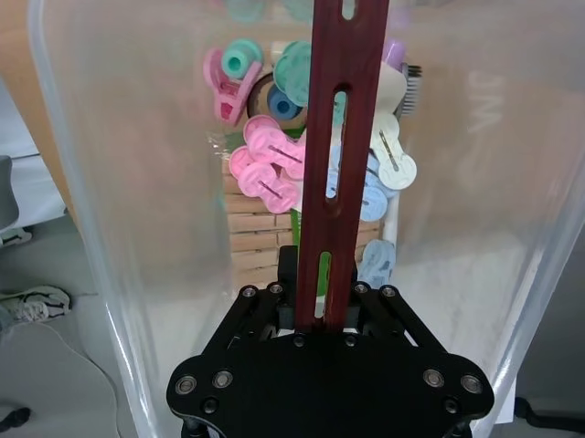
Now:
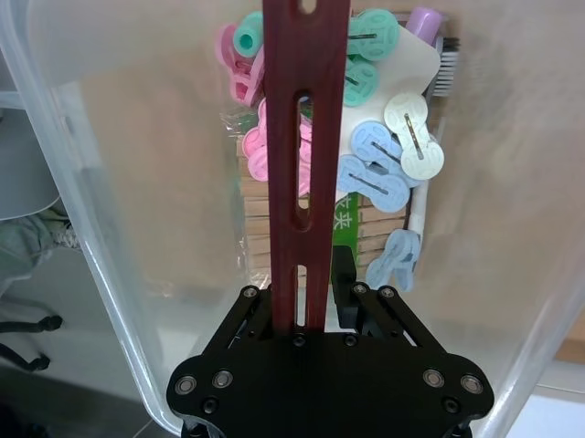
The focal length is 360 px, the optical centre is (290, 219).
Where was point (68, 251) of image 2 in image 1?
[29, 326]
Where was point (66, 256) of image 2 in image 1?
[28, 334]
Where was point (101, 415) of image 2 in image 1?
out of view
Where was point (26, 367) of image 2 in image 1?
out of view
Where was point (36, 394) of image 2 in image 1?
out of view
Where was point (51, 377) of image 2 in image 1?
out of view
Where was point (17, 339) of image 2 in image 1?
out of view
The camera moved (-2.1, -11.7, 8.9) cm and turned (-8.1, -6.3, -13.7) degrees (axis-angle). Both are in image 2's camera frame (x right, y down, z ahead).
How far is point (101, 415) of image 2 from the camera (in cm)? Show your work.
Same point in image 1: out of view, so can't triangulate
Estimated depth ≈ 177.1 cm
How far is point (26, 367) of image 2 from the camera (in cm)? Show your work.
Same point in image 1: out of view, so can't triangulate
Estimated depth ≈ 157.2 cm
